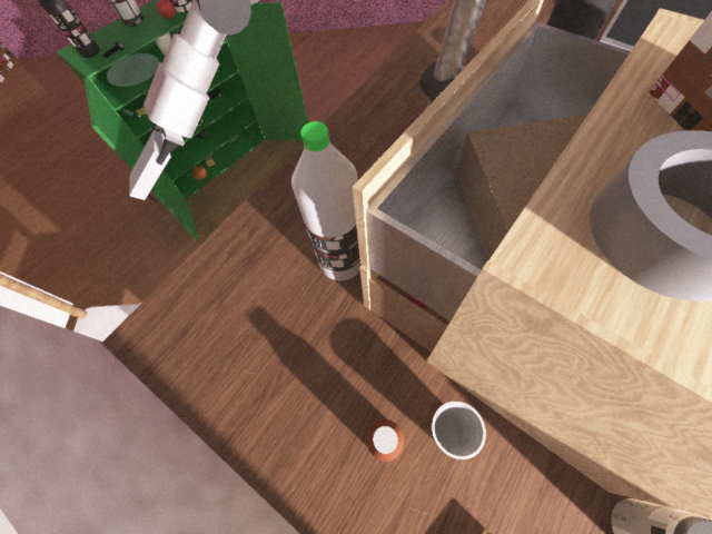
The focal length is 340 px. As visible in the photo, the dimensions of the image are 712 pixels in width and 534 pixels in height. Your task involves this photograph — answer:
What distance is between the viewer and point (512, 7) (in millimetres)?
1003

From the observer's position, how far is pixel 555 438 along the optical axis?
0.447m

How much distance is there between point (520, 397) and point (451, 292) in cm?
17.7

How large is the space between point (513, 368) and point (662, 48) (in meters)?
0.370

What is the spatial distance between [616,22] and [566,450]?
1013 millimetres

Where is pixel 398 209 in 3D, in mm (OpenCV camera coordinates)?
(50, -67, 399)

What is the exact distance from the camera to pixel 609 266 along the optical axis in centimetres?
25.4

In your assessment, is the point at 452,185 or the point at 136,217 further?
the point at 136,217

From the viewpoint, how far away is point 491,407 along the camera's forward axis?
1.740ft

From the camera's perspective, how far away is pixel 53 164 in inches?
82.90

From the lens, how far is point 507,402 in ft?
1.505

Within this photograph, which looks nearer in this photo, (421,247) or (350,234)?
(421,247)

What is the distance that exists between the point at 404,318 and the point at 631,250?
321mm

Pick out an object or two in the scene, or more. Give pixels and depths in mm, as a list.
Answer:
- bottle [385, 439]: 422 mm
- cup [458, 429]: 516 mm
- box [147, 167]: 509 mm

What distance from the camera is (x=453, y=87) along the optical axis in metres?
0.368

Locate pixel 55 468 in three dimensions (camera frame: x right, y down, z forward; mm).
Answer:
(-231, 155, 264)

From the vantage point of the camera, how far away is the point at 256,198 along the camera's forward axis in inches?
29.26

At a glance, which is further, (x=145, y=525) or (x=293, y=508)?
(x=293, y=508)
